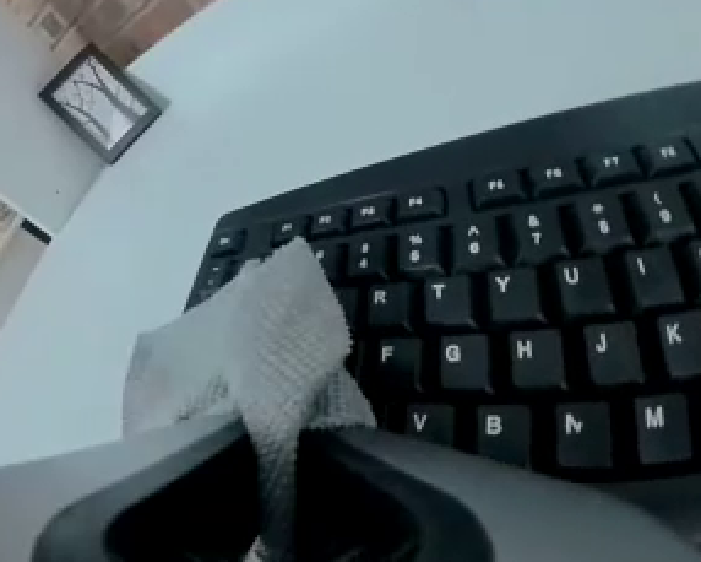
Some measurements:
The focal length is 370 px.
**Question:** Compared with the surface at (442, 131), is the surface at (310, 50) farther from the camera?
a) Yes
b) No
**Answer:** a) Yes

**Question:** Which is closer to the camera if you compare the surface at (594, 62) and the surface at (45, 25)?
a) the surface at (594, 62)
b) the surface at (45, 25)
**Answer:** a) the surface at (594, 62)

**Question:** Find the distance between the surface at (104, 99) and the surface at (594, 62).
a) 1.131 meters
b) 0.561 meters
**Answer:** b) 0.561 meters

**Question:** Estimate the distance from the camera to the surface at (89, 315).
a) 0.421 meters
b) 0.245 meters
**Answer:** b) 0.245 meters

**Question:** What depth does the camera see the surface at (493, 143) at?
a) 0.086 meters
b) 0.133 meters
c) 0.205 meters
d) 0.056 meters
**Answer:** b) 0.133 meters

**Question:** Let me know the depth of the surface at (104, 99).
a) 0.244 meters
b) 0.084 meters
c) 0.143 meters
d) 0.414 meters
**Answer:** d) 0.414 meters

